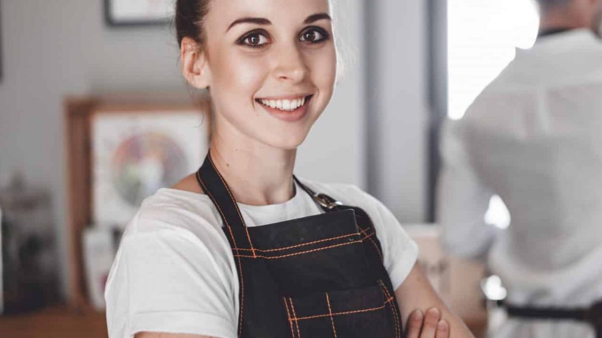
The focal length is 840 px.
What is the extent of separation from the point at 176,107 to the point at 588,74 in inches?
47.6

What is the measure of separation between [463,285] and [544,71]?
0.78 m

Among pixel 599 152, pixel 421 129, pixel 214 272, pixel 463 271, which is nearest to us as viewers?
pixel 214 272

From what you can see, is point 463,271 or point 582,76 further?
point 463,271

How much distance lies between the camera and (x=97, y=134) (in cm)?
252

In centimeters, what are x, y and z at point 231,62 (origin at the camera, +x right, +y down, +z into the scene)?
(-9, -14, 110)

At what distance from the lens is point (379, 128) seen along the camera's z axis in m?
2.99

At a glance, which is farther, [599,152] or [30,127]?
[30,127]

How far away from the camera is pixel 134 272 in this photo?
984 mm

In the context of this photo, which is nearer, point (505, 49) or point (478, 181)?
point (478, 181)

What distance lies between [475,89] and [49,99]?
1519mm

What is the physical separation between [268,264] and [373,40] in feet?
6.58

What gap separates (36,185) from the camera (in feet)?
8.86

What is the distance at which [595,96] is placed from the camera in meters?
1.84

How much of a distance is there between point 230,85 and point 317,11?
15cm

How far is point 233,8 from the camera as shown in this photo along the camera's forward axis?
1097 mm

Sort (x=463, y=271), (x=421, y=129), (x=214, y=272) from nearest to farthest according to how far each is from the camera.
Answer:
(x=214, y=272) < (x=463, y=271) < (x=421, y=129)

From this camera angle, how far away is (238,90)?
110cm

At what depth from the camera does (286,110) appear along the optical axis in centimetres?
110

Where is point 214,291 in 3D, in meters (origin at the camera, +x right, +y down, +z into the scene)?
(-0.10, 0.14, 0.98)

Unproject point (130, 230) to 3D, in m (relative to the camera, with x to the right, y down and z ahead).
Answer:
(-0.21, 0.07, 1.02)

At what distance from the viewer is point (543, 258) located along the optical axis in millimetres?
1938

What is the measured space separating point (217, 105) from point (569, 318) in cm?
115
